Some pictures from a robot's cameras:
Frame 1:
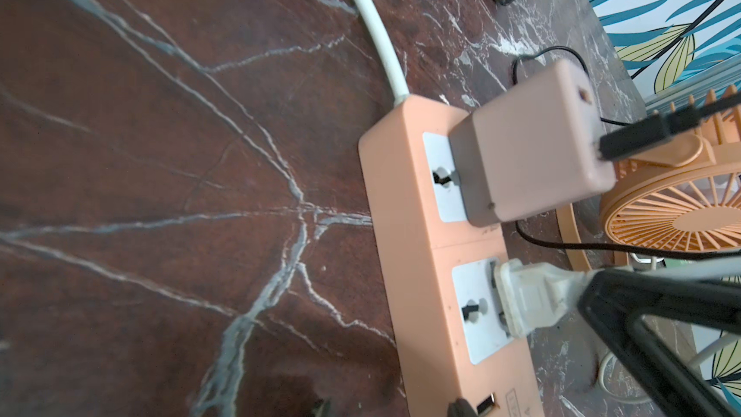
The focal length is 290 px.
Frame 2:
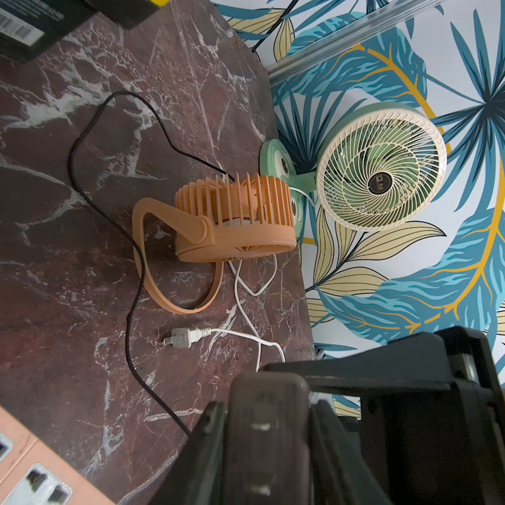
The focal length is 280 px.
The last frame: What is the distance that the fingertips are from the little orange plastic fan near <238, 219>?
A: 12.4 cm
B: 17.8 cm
B
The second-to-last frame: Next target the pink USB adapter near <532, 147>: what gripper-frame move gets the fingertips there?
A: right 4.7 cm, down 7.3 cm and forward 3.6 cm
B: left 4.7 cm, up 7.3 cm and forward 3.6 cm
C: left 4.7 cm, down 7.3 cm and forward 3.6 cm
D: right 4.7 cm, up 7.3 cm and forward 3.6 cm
D
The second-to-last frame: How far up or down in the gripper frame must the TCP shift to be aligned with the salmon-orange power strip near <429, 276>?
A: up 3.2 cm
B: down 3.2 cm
A
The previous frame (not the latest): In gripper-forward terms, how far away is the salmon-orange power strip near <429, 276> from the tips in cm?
2.7 cm
